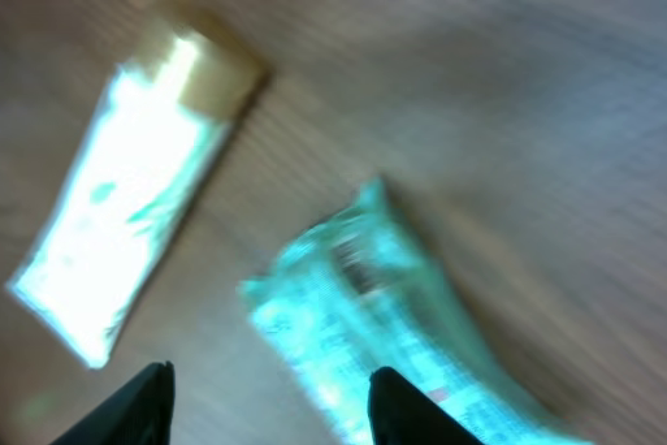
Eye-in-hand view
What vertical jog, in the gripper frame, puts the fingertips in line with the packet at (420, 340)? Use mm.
For the arm to point straight at the packet at (420, 340), its up/down shift in the gripper's frame is 33 millimeters down.
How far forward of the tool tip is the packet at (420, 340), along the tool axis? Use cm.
Measured along the approach axis, the fingertips are short of the packet at (420, 340) by 5.7 centimeters.
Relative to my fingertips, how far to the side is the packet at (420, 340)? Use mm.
The arm's lateral step to align the jaws with the packet at (420, 340) is 56 millimeters right.
